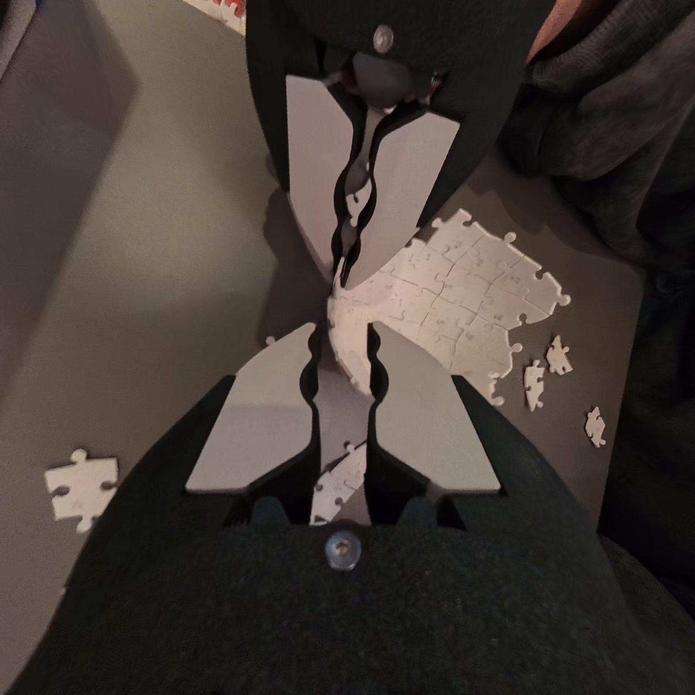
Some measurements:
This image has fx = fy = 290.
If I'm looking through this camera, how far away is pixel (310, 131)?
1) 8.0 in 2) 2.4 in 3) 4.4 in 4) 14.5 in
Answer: 3
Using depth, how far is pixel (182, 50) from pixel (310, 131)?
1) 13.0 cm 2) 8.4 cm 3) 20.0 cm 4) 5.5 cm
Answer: 1
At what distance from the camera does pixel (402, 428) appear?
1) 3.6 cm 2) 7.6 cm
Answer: 2
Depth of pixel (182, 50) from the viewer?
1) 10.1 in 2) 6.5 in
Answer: 2
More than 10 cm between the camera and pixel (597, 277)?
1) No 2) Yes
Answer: 2
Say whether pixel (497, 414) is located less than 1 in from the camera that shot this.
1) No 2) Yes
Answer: 1
